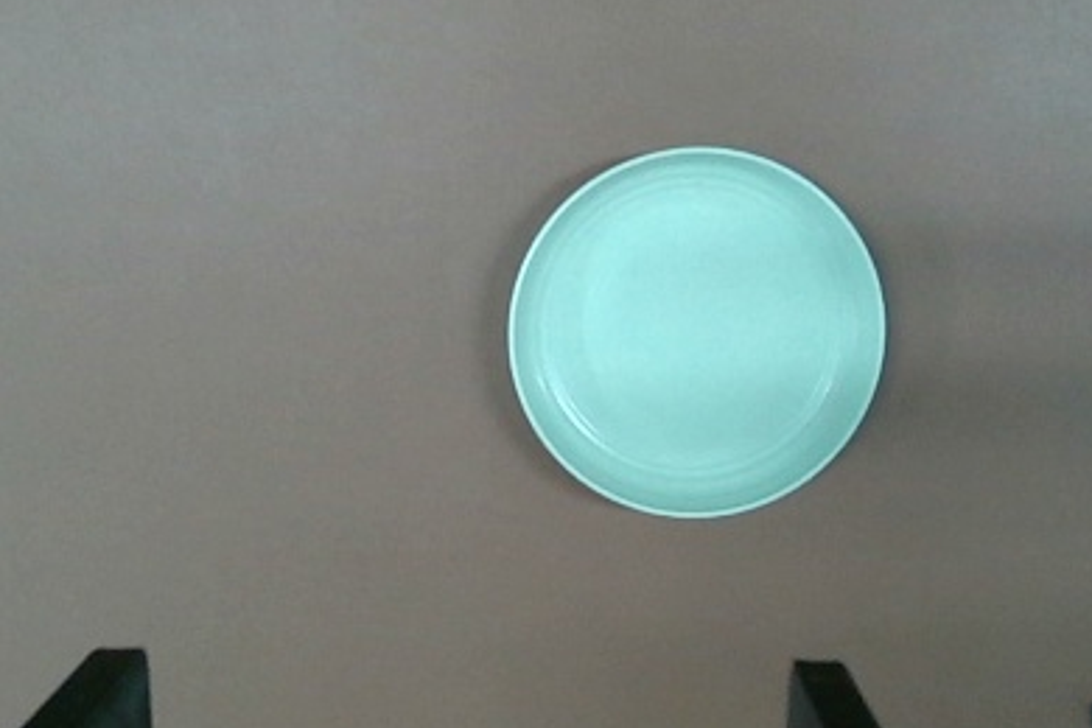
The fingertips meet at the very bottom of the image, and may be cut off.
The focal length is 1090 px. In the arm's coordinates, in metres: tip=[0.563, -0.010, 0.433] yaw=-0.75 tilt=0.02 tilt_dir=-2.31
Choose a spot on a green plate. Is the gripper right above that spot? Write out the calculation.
Green plate: pixel (698, 334)
Spot straight below the gripper: (522, 335)
Offset right in the picture ≈ 0.096 m
Offset up in the picture ≈ -0.003 m
Picture right, in the arm's axes = (cos(yaw), sin(yaw)) = (cos(-0.75), sin(-0.75)) = (0.732, -0.682)
Picture up, in the arm's axes = (-sin(yaw), cos(yaw)) = (0.682, 0.732)
Move = offset right × picture right + offset up × picture up = 0.096 × (0.732, -0.682) + (-0.003) × (0.682, 0.732) = (0.068, -0.068) m
New position = tip + move = (0.563, -0.010) + (0.068, -0.068) = (0.631, -0.078) m
Distance to move = √(0.068² + (-0.068)²) = 0.096 m
Lined up (within 0.02 m)? 0.096 ≥ 0.02, so no
